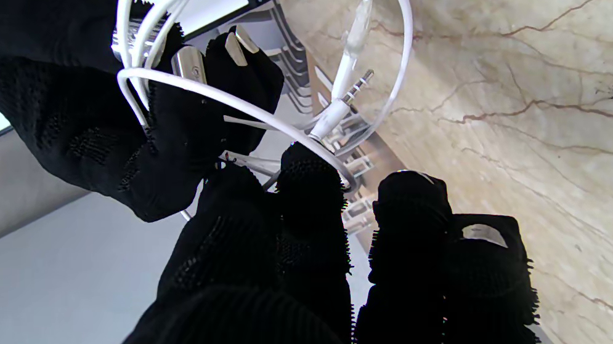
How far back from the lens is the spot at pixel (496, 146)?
28.4 cm
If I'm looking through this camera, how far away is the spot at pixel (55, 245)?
68.2 cm
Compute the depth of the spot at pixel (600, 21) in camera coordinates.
15.4 cm
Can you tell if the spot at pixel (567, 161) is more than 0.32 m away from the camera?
nope
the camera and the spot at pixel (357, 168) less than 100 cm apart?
yep
